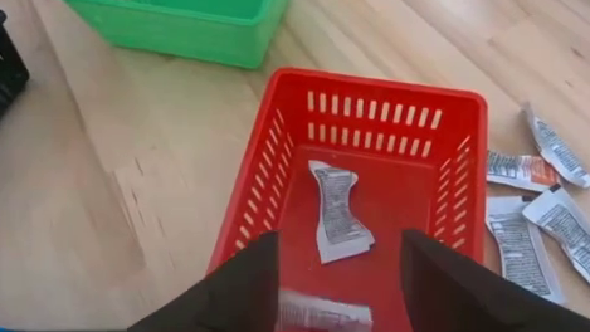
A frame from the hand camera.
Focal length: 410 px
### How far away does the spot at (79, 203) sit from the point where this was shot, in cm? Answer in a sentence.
Looking through the camera, the spot at (79, 203) is about 26.1 centimeters away.

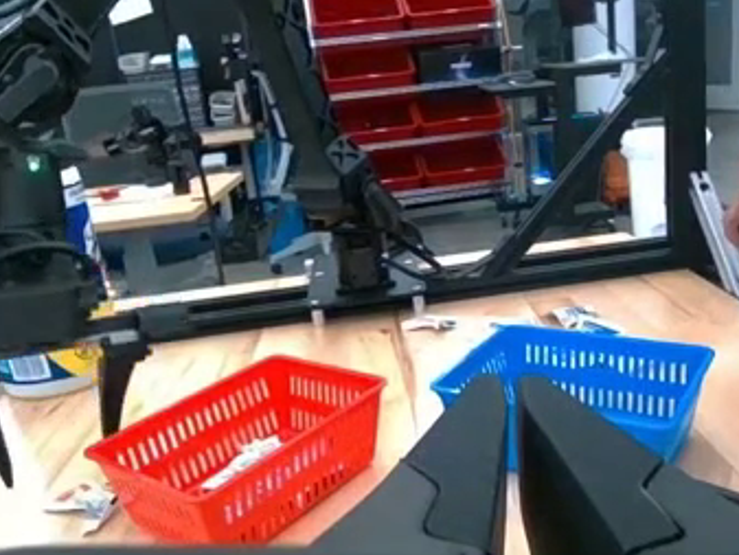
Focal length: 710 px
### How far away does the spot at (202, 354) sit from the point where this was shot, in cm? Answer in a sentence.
Looking through the camera, the spot at (202, 354) is about 73.4 centimeters away.

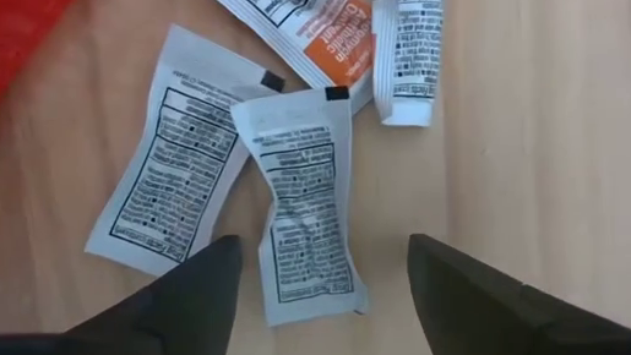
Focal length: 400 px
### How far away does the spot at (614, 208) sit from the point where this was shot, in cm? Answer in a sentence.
Looking through the camera, the spot at (614, 208) is about 11.8 centimeters away.

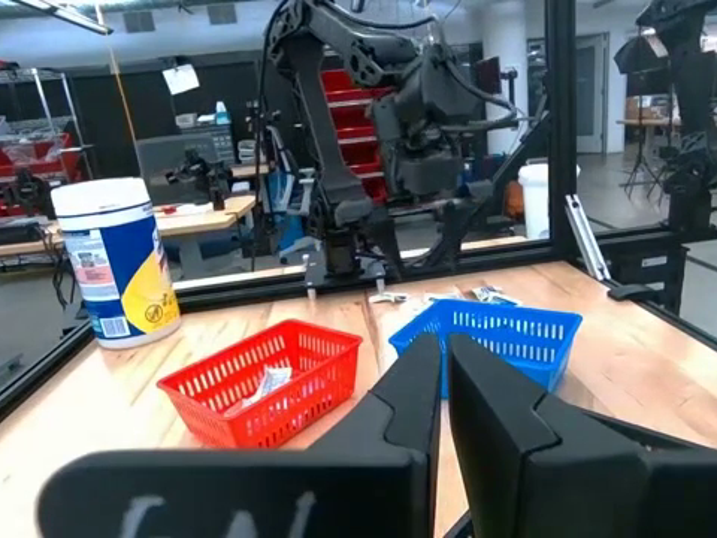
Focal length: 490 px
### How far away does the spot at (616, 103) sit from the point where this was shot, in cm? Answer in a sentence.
Looking through the camera, the spot at (616, 103) is about 340.6 centimeters away.

